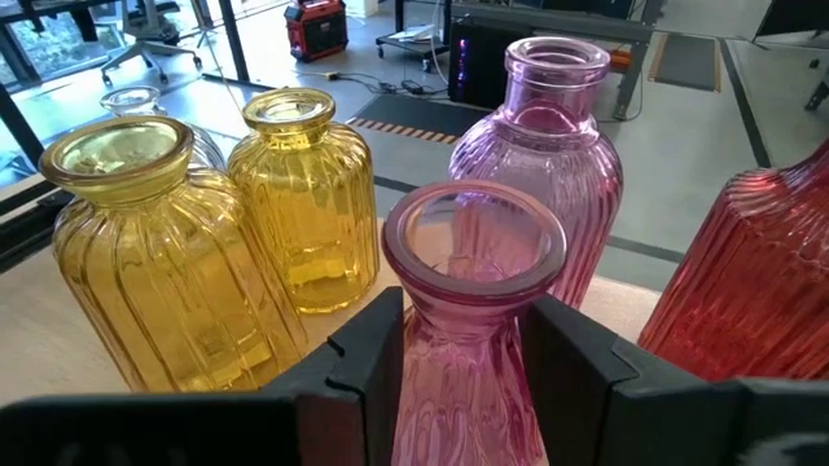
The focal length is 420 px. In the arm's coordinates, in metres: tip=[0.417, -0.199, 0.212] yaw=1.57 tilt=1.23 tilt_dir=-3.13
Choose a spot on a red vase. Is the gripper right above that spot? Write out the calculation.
Red vase: at (759, 271)
Going straight down, the gripper lands at: (464, 305)
Offset right in the image ≈ 0.092 m
Offset up in the image ≈ 0.018 m
Image right, in the arm's axes = (cos(yaw), sin(yaw)) = (cos(1.57), sin(1.57)) = (0.001, 1.000)
Image up, in the arm's axes = (-sin(yaw), cos(yaw)) = (-1.000, 0.001)
Move = offset right × image right + offset up × image up = 0.092 × (0.001, 1.000) + 0.018 × (-1.000, 0.001) = (-0.018, 0.092) m
New position = tip + move = (0.417, -0.199) + (-0.018, 0.092) = (0.399, -0.107) m
Distance to move = √((-0.018)² + 0.092²) = 0.094 m
Lined up (within 0.02 m)? 0.094 ≥ 0.02, so no
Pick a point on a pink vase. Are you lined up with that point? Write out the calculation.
Pink vase: at (469, 339)
Going straight down, the gripper lands at: (464, 305)
Offset right in the image ≈ 0.000 m
Offset up in the image ≈ -0.016 m
Image right, in the arm's axes = (cos(yaw), sin(yaw)) = (cos(1.57), sin(1.57)) = (0.001, 1.000)
Image up, in the arm's axes = (-sin(yaw), cos(yaw)) = (-1.000, 0.001)
Move = offset right × image right + offset up × image up = 0.000 × (0.001, 1.000) + (-0.016) × (-1.000, 0.001) = (0.016, 0.000) m
New position = tip + move = (0.417, -0.199) + (0.016, 0.000) = (0.433, -0.199) m
Distance to move = √(0.016² + 0.000²) = 0.016 m
Lined up (within 0.02 m)? 0.016 < 0.02, so yes
